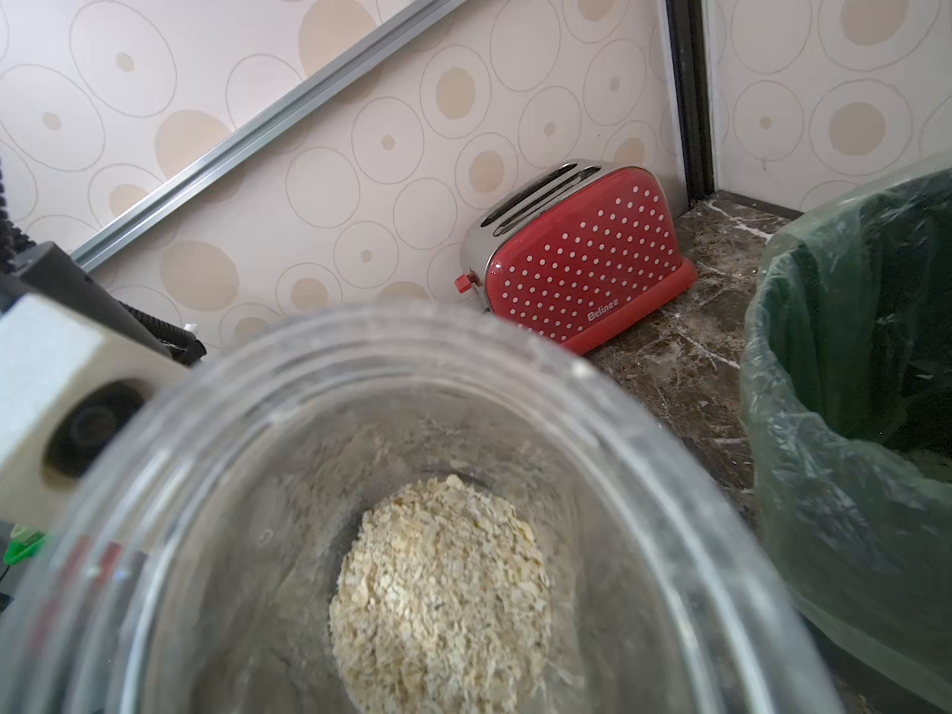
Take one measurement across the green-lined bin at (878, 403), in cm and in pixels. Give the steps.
Physical size ≈ 21.1 cm
Opposite edges: (869, 183), (869, 666)
Apparent size = 666 − 183 = 483 px
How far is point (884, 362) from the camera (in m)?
0.254
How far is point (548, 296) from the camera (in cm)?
50.7
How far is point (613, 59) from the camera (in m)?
0.584
